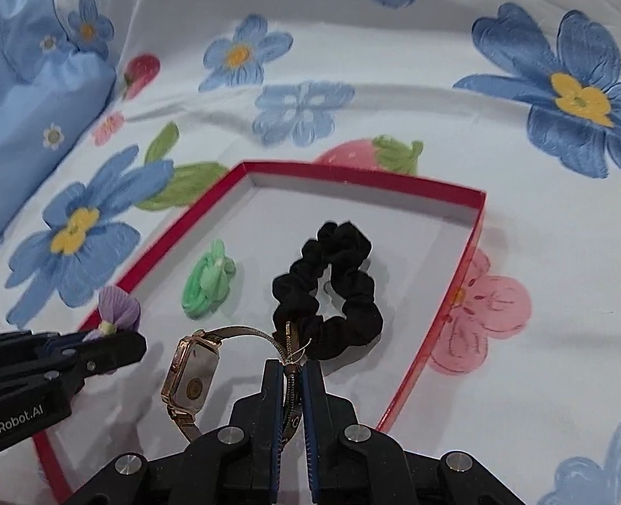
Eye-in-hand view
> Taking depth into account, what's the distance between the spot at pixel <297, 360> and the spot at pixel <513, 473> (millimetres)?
113mm
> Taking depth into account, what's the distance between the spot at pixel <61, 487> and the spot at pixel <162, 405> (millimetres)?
91mm
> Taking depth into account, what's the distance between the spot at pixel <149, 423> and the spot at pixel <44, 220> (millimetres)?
397mm
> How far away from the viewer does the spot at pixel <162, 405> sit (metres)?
Approximately 0.170m.
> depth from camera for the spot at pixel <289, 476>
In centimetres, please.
Depth: 12.7cm.
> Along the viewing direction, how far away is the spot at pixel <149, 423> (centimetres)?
Depth: 16.3cm.
